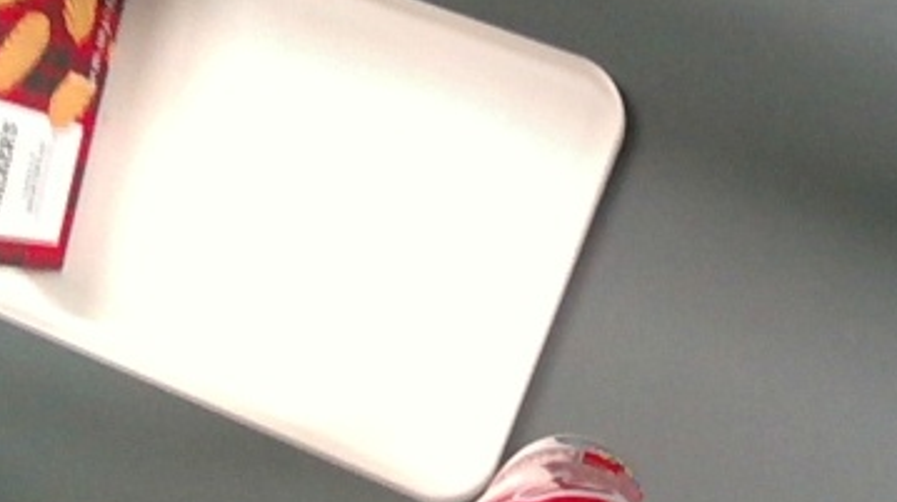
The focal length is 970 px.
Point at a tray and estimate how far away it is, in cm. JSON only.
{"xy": [346, 178], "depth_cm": 57.1}
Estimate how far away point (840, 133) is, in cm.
53.6
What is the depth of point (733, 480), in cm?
54.5
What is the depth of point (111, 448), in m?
0.592
